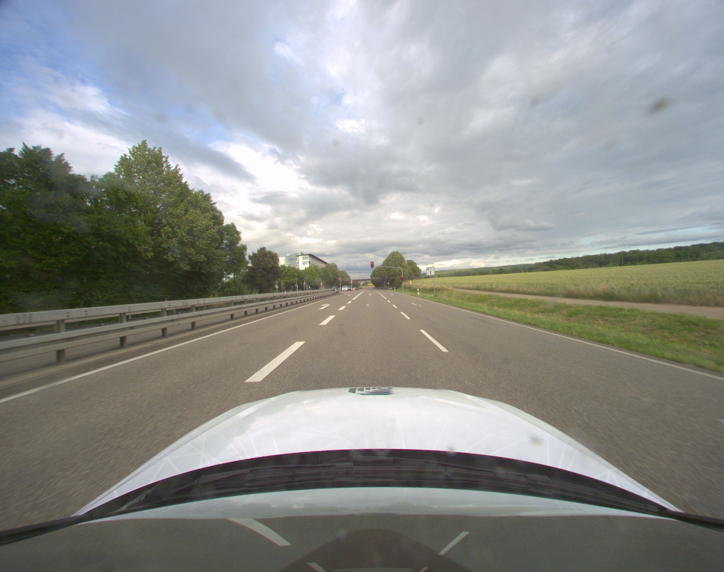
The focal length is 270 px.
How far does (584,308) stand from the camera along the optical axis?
1265cm

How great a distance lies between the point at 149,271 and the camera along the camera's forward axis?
22.7 m

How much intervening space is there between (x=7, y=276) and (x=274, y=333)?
16263 millimetres

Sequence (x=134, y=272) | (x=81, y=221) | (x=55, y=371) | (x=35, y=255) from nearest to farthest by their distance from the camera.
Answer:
(x=55, y=371) < (x=81, y=221) < (x=35, y=255) < (x=134, y=272)

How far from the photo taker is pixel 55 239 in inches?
644

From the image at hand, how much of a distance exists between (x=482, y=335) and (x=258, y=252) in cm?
4722

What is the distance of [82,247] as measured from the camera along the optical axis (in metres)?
15.7

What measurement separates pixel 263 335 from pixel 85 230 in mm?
15236

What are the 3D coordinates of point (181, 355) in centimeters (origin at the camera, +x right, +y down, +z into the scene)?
(-426, 161, 622)

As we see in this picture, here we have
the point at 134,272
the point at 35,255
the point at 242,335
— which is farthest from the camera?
the point at 134,272

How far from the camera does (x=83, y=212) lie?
16020 mm

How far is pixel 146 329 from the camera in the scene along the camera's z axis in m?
6.98

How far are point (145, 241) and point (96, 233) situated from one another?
468cm

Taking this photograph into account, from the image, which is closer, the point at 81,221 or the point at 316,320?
the point at 316,320

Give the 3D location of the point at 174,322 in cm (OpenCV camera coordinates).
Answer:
(-570, 112, 804)

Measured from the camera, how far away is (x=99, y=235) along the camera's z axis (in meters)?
17.8

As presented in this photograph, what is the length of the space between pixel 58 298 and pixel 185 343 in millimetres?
16253

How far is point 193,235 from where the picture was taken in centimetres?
2353

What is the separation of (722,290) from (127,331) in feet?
70.2

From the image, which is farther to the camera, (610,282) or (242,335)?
(610,282)

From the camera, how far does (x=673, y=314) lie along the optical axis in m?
9.40

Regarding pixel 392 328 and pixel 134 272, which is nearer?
pixel 392 328

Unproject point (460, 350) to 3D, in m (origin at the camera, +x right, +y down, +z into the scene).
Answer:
(2.09, 1.47, 6.07)
